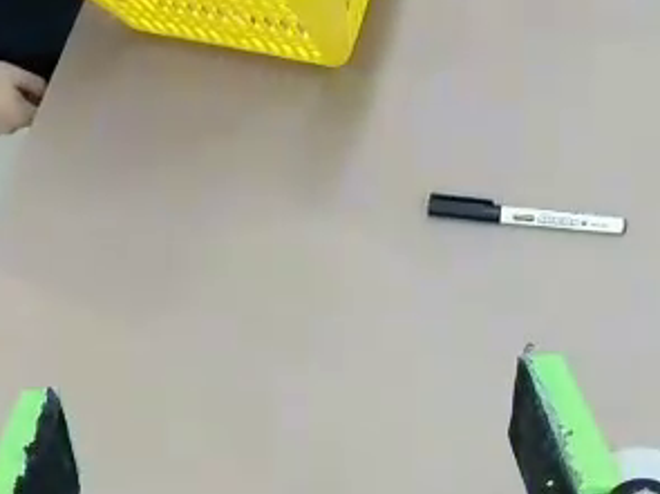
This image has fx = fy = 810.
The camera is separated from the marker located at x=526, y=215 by 0.549 m.
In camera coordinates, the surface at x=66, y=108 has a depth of 0.632 m.
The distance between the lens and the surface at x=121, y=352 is 0.575 m.
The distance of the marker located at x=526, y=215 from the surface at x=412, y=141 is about 0.099 m.
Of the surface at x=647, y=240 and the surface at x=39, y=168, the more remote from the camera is the surface at x=39, y=168.
